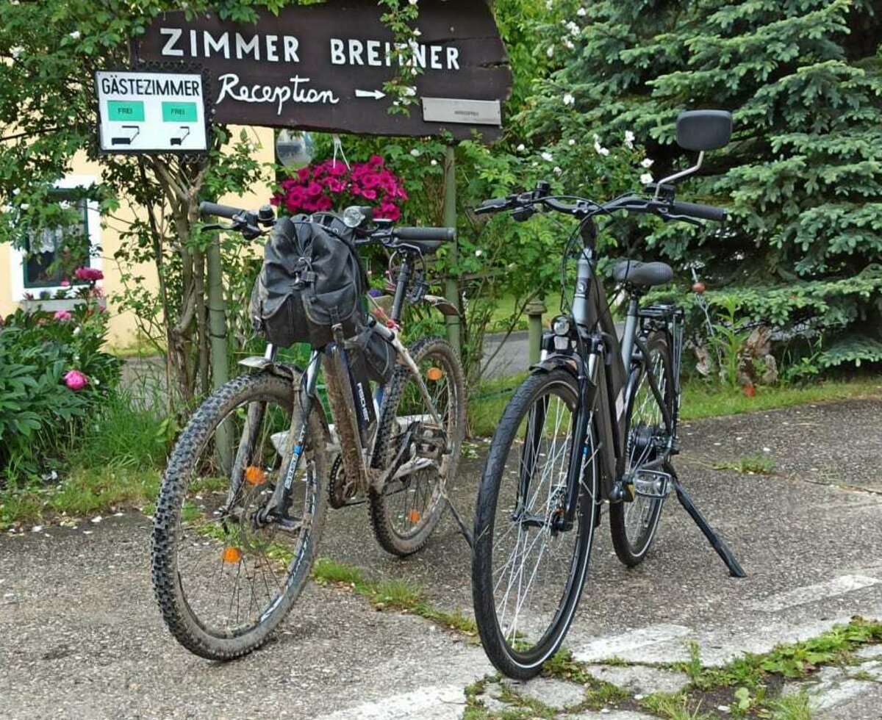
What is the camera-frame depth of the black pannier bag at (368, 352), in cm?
384.2
